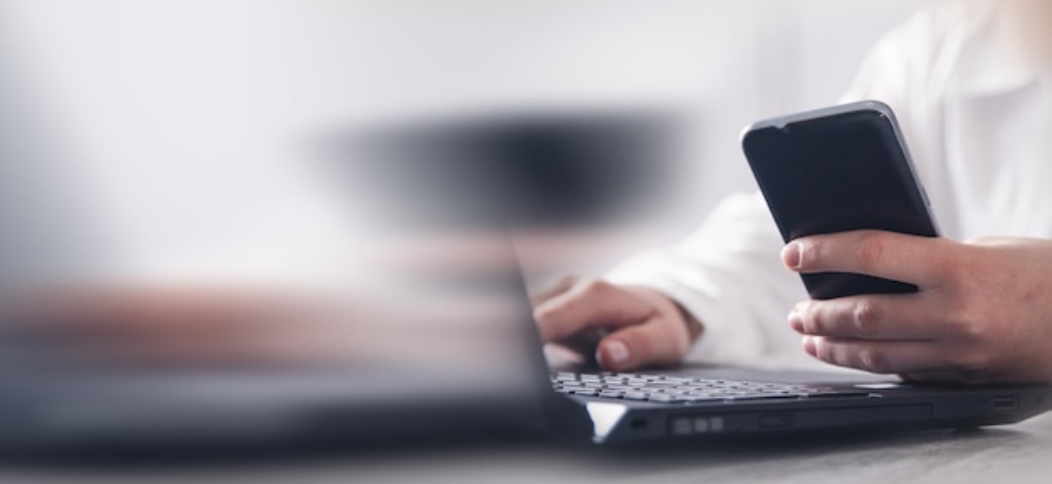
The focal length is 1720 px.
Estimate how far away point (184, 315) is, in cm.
91.4
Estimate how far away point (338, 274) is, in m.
0.95
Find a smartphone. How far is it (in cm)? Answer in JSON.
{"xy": [839, 182], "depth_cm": 121.1}
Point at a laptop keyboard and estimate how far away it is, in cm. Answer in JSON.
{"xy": [679, 389], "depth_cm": 114.2}
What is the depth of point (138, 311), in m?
0.90
